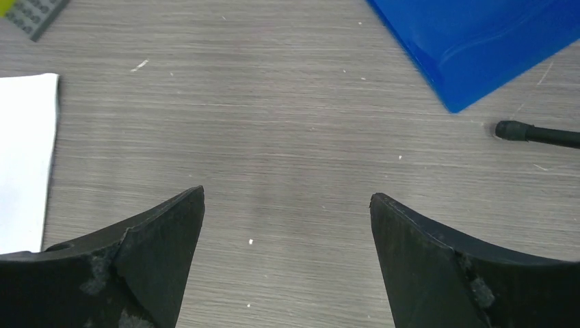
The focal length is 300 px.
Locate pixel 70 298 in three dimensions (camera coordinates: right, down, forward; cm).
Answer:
(-4.6, 2.8, 6.1)

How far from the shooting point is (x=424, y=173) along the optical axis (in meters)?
0.293

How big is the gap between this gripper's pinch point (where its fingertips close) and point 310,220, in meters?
0.156

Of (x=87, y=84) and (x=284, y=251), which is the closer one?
(x=284, y=251)

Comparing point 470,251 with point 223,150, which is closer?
point 470,251

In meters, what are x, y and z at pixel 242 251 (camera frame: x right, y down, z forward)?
(-0.050, 0.089, 0.302)

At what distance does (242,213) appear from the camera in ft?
1.006

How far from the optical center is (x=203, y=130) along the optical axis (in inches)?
12.77

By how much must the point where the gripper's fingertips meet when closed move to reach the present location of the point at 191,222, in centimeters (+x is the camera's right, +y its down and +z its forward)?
(-4.2, 0.9, -1.6)

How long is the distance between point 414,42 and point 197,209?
0.285 m

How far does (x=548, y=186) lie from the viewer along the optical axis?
0.279 m

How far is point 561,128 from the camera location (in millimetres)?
285

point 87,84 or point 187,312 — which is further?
point 87,84

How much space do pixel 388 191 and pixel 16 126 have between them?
43.3cm

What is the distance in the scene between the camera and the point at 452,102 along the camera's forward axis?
297 millimetres

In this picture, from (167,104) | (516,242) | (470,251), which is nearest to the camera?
(470,251)

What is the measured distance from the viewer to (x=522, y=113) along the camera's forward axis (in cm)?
29.1

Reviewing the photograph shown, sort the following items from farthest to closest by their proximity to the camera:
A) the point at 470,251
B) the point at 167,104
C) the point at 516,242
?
the point at 167,104 > the point at 516,242 > the point at 470,251

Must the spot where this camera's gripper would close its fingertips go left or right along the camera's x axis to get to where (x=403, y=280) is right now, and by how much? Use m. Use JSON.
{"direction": "right", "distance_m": 0.043}

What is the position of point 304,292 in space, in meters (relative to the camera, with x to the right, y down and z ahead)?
(0.013, 0.126, 0.289)

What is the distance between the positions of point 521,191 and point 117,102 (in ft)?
1.435

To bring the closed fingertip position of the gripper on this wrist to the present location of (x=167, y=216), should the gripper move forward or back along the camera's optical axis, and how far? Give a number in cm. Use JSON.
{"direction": "back", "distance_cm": 4.2}

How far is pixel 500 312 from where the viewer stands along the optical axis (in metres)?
0.061

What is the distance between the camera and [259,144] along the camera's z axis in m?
0.315

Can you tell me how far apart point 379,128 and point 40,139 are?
0.386m

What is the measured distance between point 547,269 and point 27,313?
0.301ft

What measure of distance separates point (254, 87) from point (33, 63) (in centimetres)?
28.3
